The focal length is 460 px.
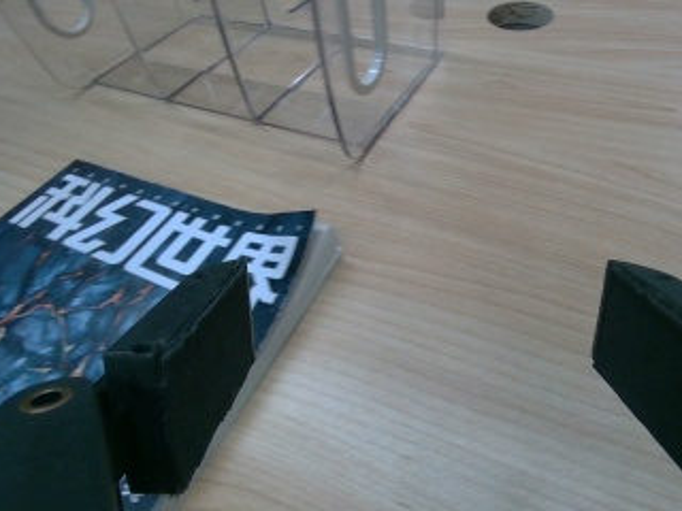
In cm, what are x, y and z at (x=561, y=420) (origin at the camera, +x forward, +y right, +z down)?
(15.6, 7.8, 5.8)

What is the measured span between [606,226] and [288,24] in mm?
299

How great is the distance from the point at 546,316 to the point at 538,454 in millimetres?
56

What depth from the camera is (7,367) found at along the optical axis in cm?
19.5

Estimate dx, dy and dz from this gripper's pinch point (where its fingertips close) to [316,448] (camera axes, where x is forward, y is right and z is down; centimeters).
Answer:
(5.4, -2.7, 6.0)

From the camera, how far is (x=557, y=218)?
0.695 ft

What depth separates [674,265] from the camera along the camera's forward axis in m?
0.186

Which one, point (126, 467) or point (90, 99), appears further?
point (90, 99)

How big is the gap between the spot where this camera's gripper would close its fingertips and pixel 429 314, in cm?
8.4

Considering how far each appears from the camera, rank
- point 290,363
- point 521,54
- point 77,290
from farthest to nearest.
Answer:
point 521,54
point 77,290
point 290,363

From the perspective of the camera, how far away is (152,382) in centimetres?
6.6

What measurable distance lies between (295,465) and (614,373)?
0.377 feet

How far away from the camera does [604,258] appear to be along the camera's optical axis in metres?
0.194

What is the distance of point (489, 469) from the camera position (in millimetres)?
150

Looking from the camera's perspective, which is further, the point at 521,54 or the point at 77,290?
the point at 521,54

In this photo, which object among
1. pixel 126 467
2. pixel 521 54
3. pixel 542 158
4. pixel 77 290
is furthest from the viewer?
pixel 521 54

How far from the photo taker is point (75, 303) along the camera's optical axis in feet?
0.695

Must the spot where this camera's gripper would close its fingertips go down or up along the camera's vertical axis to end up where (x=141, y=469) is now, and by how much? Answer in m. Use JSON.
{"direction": "down", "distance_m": 0.023}

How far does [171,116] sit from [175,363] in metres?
0.285

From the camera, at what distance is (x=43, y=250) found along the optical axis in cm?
23.8

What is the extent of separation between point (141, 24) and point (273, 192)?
0.280 m

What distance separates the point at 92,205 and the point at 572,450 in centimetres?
25.1

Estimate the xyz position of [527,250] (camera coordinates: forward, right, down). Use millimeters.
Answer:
(204, 85, -2)

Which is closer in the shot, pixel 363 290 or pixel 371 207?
pixel 363 290

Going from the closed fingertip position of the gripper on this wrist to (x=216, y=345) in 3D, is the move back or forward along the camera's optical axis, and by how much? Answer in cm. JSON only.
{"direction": "back", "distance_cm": 3.0}

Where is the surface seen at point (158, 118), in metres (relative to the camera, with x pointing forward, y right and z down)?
(0.317, -0.120, -0.091)

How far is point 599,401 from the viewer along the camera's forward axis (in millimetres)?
157
